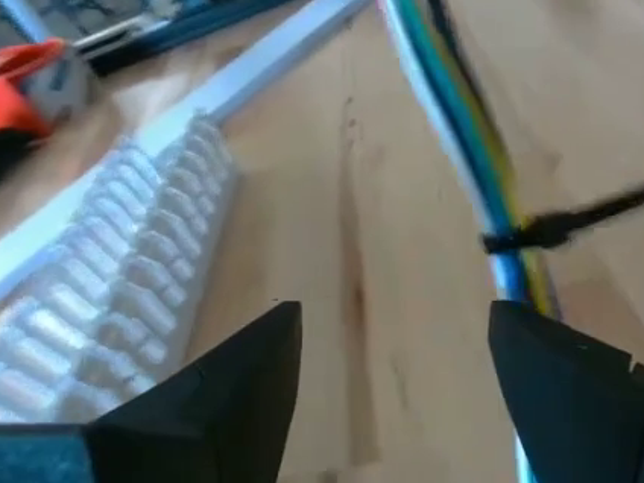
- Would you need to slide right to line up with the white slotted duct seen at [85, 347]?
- No
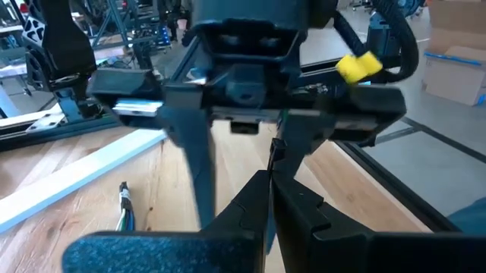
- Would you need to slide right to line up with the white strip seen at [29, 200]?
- No
